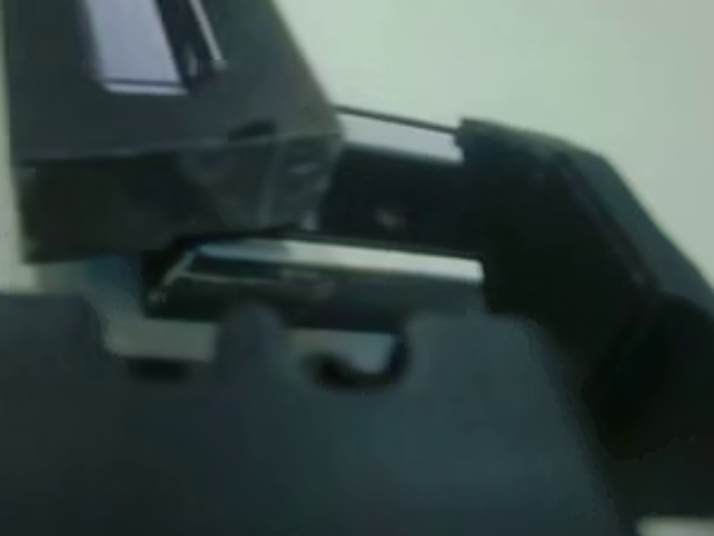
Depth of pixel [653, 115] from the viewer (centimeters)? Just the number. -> 30.3
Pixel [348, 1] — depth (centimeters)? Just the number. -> 23.5
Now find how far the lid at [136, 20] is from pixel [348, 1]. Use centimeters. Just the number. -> 12.9
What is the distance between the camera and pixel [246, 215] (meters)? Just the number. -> 0.123
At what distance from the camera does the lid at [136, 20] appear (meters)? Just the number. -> 0.121
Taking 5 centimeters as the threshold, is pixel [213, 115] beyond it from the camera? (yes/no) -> yes
